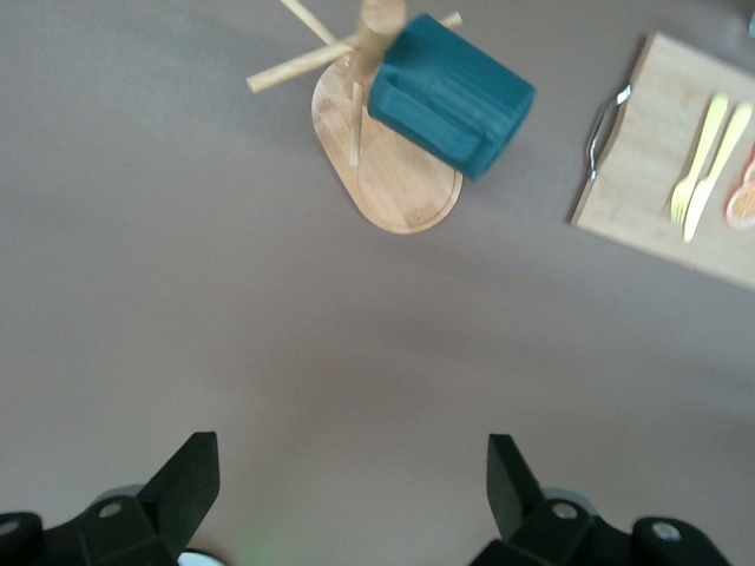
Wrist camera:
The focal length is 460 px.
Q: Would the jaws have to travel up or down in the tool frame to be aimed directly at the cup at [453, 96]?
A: up
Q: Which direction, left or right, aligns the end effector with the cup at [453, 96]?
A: right
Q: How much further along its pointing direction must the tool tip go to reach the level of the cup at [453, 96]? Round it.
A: about 0.14 m
